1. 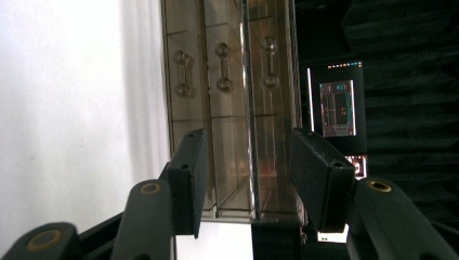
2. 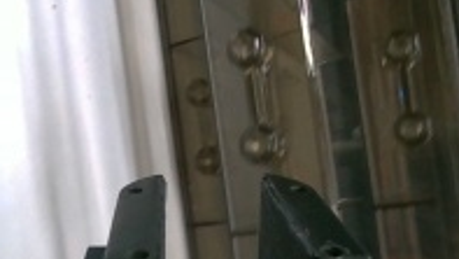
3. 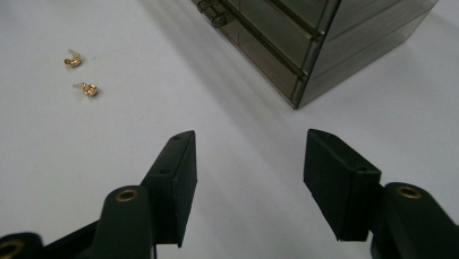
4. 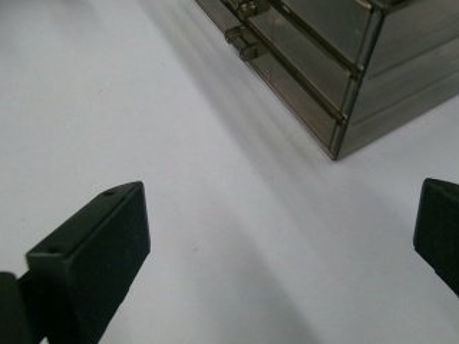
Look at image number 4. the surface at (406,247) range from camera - 0.165 metres
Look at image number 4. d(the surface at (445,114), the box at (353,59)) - 0.116 metres
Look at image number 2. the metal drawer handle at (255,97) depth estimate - 0.183 metres
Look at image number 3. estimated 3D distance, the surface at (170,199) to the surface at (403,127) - 0.188 metres
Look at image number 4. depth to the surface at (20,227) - 0.201 metres
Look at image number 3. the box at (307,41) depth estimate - 0.145 metres
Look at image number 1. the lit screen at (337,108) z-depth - 1.404 metres
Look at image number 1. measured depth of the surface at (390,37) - 1.588 metres
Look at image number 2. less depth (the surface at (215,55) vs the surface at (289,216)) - the surface at (289,216)
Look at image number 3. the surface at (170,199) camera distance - 0.070 metres
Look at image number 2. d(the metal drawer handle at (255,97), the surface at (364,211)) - 0.054 metres
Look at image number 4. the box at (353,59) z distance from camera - 0.141 metres
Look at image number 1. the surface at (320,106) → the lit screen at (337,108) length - 0.094 metres
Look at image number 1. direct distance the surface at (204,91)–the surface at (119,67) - 0.062 metres
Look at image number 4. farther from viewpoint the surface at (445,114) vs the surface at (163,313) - the surface at (445,114)
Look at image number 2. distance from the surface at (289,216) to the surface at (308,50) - 0.104 metres
